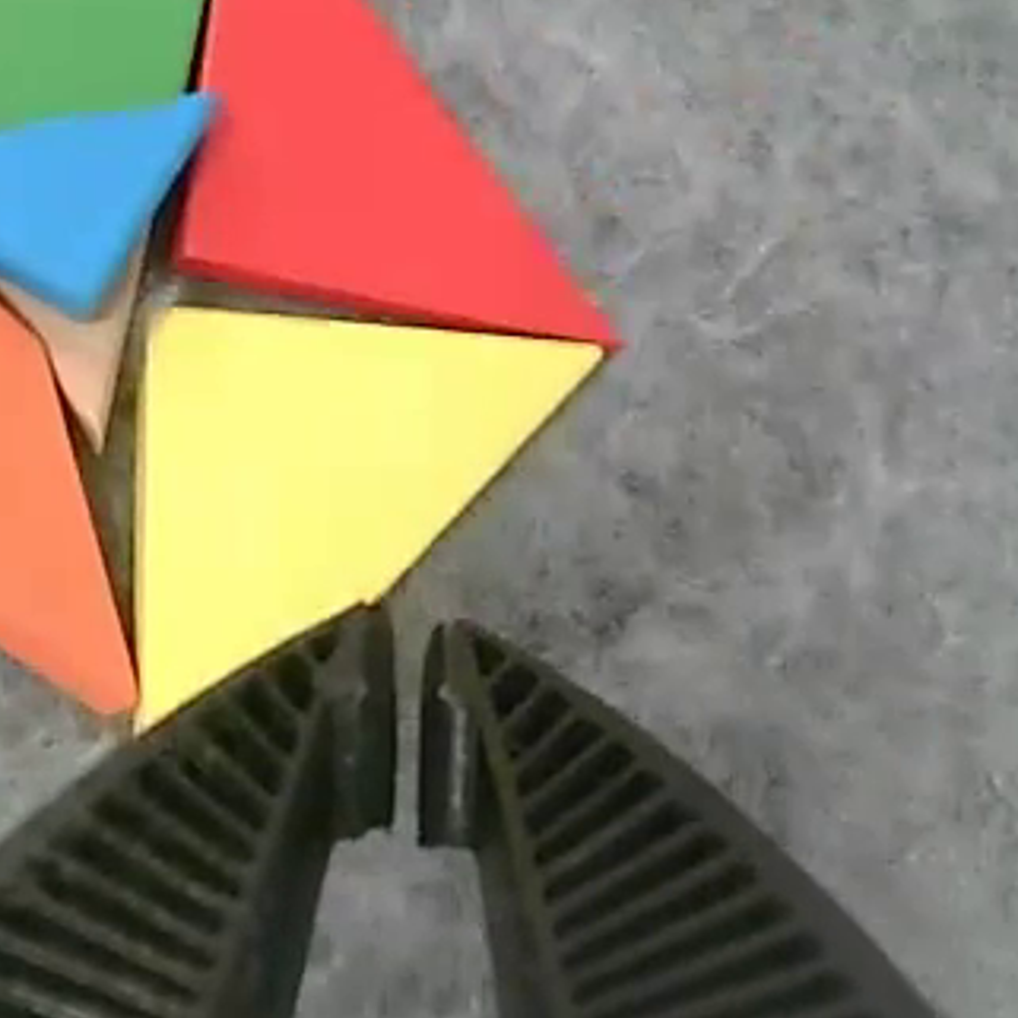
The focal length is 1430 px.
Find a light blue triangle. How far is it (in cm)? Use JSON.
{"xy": [42, 195], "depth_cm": 17.7}
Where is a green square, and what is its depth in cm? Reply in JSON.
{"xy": [45, 11], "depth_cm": 18.6}
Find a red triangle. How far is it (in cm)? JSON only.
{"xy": [340, 131], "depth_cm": 20.2}
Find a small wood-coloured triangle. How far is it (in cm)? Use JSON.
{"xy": [93, 356], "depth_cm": 18.5}
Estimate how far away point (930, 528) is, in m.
0.233
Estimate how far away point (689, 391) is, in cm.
22.2
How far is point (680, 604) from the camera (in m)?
0.213
